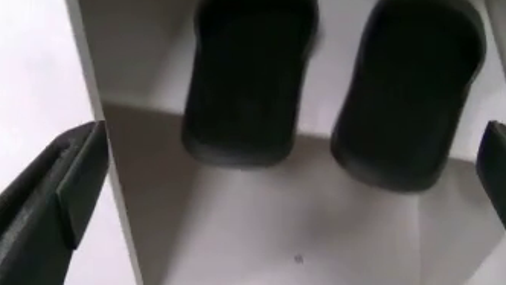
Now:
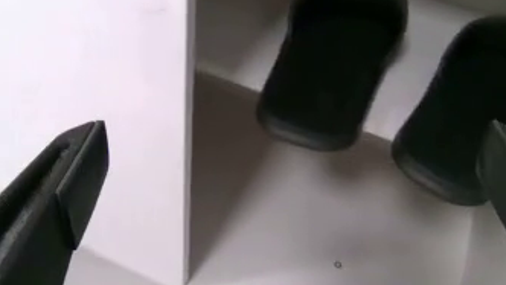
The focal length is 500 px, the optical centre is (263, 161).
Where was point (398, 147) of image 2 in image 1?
[337, 143]
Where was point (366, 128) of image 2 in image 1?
[300, 131]
